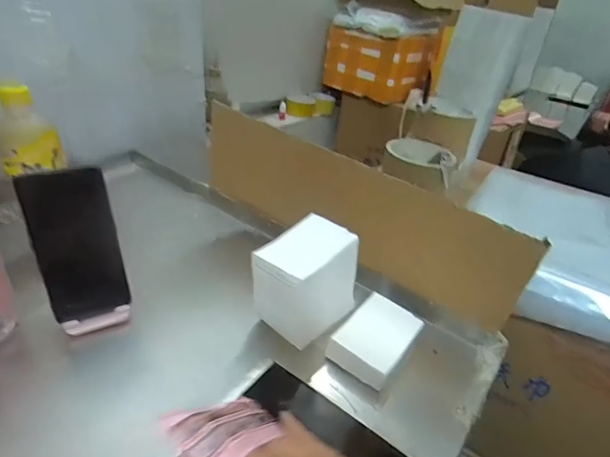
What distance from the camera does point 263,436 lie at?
13.18 inches

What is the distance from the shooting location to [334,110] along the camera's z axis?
1.325 m

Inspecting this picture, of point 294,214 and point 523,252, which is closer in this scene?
point 523,252

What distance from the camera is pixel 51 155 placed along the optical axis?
0.472 m

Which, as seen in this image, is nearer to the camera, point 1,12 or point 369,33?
point 1,12

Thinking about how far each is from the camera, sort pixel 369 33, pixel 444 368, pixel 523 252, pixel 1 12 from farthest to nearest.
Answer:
pixel 369 33 > pixel 1 12 > pixel 444 368 > pixel 523 252

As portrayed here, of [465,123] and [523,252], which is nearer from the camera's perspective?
[523,252]

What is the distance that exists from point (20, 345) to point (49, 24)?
453 millimetres

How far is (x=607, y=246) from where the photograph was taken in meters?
0.583

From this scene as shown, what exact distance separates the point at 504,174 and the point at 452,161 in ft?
0.857

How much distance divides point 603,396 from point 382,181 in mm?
411

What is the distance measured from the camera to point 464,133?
2.049 feet

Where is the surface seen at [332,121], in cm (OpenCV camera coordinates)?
(9.1, -35.3, 133.0)

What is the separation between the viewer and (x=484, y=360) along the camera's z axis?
0.464 metres

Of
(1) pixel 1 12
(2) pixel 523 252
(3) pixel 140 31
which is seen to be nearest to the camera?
(2) pixel 523 252

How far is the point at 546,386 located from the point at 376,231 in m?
0.338

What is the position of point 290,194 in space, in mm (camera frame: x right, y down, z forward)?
(-20, -47, 557)

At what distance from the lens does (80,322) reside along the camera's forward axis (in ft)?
1.430

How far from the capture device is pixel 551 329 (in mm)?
526

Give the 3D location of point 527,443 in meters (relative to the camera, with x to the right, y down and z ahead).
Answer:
(0.346, 0.334, 0.629)

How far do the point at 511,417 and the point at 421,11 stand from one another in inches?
39.02

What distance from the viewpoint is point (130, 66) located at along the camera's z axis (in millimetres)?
690
